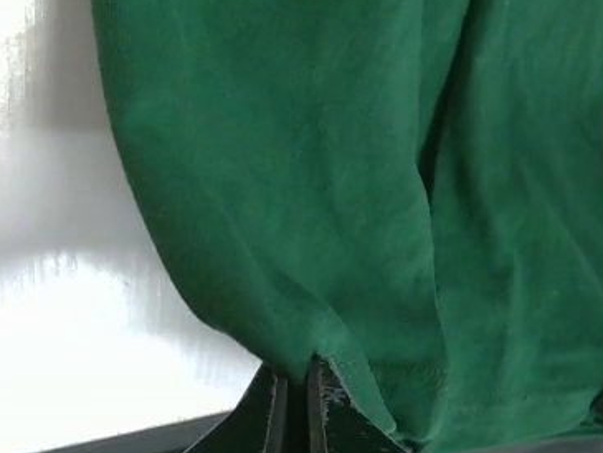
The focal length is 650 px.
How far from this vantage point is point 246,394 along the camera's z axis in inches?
4.40

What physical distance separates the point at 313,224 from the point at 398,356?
65mm

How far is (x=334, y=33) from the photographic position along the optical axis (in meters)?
0.20

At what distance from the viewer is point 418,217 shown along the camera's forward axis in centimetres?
22.8

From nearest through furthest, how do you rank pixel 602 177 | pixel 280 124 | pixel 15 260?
pixel 15 260 < pixel 280 124 < pixel 602 177

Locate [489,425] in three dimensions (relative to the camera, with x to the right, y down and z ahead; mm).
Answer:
(82, 87, 272)

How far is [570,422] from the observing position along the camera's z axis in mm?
278

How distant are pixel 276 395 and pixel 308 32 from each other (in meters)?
0.12

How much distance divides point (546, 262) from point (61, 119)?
0.668 feet

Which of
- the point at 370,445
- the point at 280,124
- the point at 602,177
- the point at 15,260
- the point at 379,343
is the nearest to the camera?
the point at 370,445

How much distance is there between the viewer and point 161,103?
0.552 ft

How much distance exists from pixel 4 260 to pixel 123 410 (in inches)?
2.47

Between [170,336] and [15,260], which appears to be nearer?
[15,260]

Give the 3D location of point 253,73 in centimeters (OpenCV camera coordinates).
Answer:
(-1.4, -4.3, 18.8)

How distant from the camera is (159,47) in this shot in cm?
16.6

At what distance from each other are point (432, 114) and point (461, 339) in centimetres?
9.1

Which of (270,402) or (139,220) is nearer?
(270,402)

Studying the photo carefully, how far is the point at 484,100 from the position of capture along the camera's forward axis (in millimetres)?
240

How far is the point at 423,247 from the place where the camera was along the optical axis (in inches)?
9.19

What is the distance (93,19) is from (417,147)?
4.81 inches

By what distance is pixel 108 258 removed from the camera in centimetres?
17.7

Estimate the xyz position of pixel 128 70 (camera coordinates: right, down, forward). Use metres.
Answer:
(-0.043, -0.038, 0.161)

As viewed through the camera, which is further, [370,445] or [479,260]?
[479,260]
